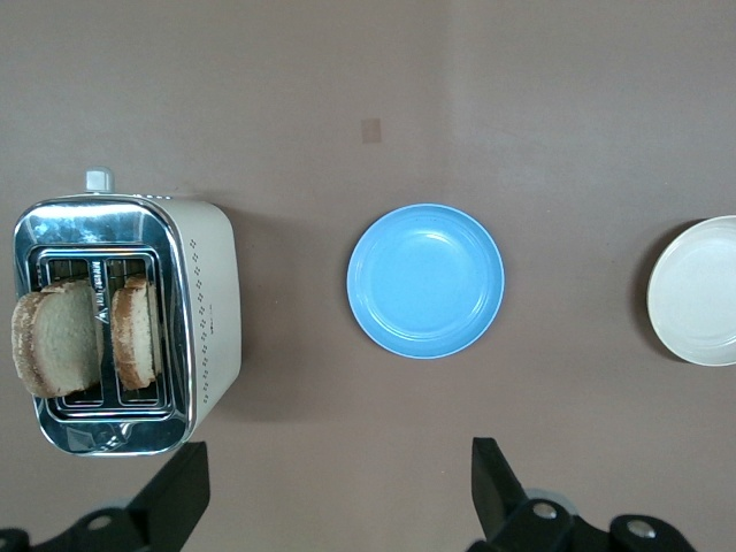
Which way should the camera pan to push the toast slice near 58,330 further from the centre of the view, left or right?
right
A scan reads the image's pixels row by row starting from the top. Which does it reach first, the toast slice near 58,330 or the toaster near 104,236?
the toaster
